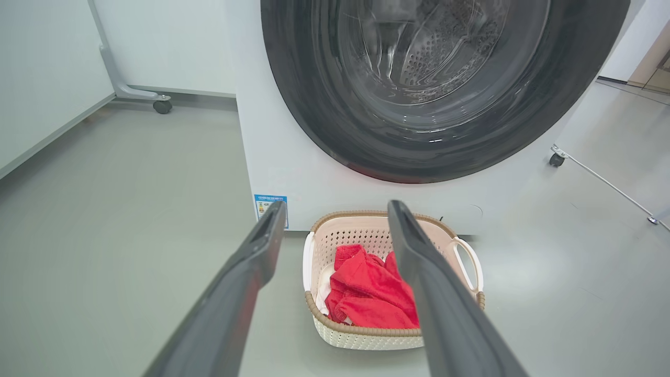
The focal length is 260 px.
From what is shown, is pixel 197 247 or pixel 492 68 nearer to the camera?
pixel 492 68

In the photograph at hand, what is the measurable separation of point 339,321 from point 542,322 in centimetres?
44.7

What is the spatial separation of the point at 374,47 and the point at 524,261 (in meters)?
0.634

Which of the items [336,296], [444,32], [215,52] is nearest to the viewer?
[444,32]

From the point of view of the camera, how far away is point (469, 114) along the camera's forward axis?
447 millimetres

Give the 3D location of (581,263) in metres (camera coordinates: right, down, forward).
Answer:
(0.663, 0.166, 0.658)

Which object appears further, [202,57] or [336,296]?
[202,57]

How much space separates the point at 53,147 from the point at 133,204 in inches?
19.30

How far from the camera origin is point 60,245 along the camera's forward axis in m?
0.550

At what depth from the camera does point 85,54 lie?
953mm

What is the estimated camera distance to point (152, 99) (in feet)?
3.666

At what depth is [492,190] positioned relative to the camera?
56.1 centimetres

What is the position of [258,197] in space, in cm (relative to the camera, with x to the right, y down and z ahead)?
(-16.8, -0.9, 56.0)

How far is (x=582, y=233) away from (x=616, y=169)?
0.580 m

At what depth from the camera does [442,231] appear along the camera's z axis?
1.708 feet

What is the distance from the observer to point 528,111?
42.2cm

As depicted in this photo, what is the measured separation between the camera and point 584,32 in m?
0.336

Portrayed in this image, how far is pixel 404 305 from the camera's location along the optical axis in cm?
44.3

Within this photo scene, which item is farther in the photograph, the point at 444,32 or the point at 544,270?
the point at 544,270

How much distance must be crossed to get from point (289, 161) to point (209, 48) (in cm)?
90.5

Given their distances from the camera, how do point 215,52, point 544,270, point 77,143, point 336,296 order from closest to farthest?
point 336,296 < point 544,270 < point 77,143 < point 215,52

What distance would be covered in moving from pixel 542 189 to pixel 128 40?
1.727 m

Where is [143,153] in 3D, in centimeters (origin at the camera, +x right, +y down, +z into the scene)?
(-65.4, -16.5, 84.7)
